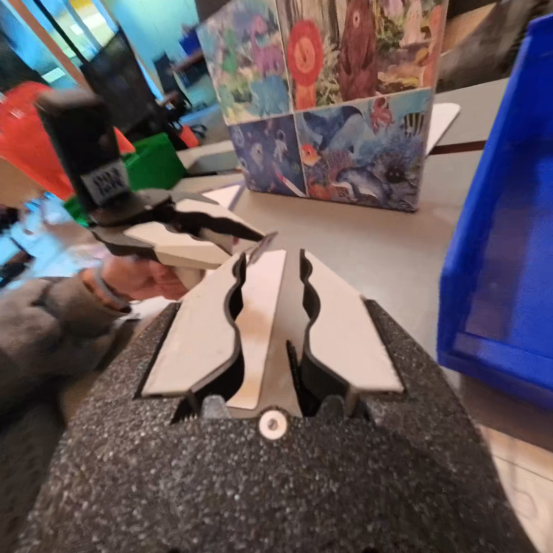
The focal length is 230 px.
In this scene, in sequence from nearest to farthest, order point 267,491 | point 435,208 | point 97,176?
1. point 267,491
2. point 97,176
3. point 435,208

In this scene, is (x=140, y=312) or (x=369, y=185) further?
(x=140, y=312)

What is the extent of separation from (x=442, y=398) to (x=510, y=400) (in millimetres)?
136

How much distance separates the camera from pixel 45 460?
0.236 meters

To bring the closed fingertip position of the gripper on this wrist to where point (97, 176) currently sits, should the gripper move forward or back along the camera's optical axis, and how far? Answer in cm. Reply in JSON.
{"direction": "forward", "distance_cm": 4.8}

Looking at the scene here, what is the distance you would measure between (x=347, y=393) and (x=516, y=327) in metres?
0.176

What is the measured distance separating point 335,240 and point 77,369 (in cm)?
37.0

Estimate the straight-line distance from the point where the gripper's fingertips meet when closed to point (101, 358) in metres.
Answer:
0.317

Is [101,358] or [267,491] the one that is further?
[101,358]

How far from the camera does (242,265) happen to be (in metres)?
0.124

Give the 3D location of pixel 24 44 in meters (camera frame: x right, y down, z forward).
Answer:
(-3.226, -2.971, 2.975)

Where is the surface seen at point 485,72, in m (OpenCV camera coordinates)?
(1.451, -1.421, 1.613)

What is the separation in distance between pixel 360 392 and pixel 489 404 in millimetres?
146

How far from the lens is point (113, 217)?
198 millimetres

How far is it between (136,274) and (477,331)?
0.957 ft

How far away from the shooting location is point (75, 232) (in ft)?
2.500

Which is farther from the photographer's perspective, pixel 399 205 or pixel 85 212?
pixel 399 205

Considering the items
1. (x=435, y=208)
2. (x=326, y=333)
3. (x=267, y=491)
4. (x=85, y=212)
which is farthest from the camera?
(x=435, y=208)

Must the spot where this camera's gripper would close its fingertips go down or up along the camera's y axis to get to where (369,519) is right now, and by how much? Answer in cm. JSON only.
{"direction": "down", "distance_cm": 5.6}

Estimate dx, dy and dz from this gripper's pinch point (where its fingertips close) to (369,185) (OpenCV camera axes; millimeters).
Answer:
(111, -92, 122)

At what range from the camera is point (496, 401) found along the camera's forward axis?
0.471 ft

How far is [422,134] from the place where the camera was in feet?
0.688

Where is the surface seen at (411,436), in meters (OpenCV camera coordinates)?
(0.031, 0.037, 0.053)

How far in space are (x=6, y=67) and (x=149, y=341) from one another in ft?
18.150

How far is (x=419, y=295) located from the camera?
0.663 feet

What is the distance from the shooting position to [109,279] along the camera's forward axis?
0.805 ft

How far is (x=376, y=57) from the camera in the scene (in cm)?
20.0
